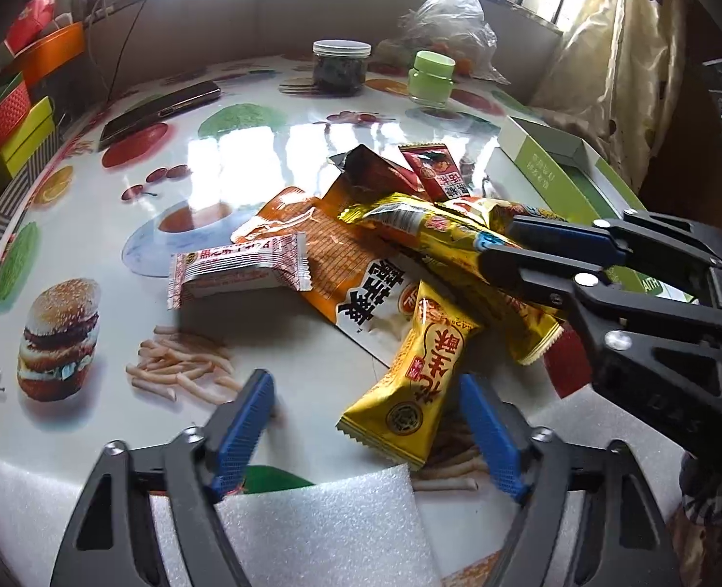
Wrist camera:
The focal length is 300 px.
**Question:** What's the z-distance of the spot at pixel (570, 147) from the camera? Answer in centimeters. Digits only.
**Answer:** 27.8

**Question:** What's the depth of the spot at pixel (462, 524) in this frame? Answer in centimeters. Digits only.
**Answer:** 9.5

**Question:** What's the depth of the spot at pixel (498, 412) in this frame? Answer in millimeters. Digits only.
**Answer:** 80

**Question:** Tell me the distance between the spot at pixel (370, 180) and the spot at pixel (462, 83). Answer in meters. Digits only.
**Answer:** 0.408

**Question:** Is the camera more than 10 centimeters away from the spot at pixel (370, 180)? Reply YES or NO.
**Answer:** YES

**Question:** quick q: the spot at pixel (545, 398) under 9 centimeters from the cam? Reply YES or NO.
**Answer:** NO

